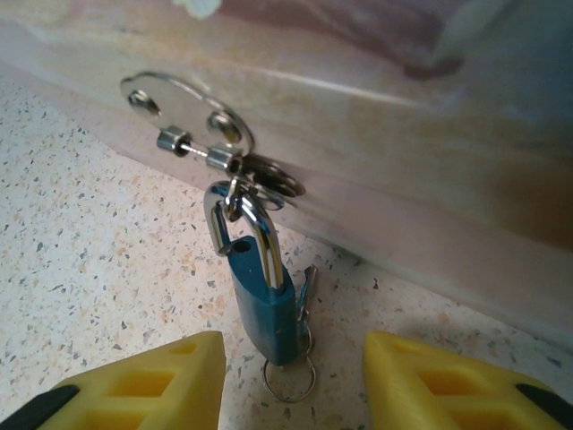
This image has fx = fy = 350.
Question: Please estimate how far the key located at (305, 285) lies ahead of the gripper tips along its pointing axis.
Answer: 0.9 in.

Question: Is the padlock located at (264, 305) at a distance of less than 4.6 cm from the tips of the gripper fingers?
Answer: Yes.

